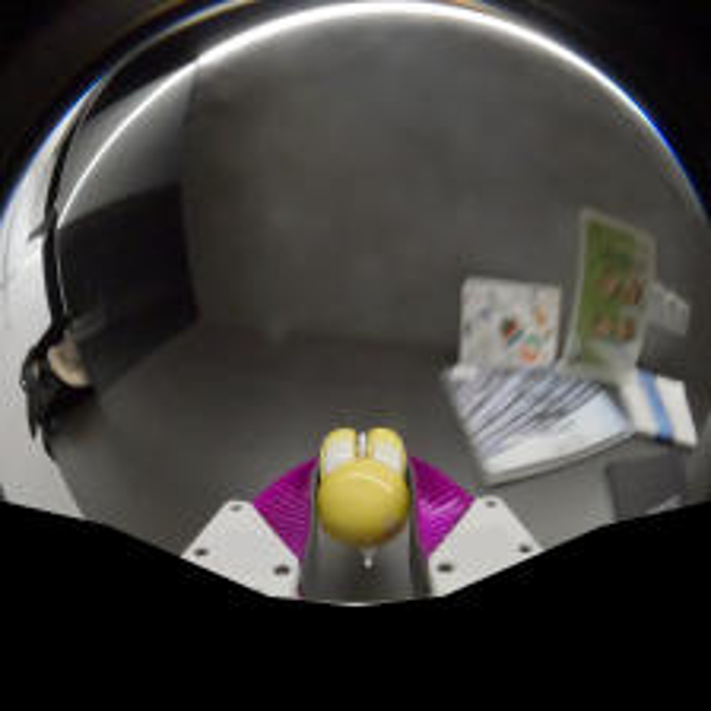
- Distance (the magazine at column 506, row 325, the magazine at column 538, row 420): 193 millimeters
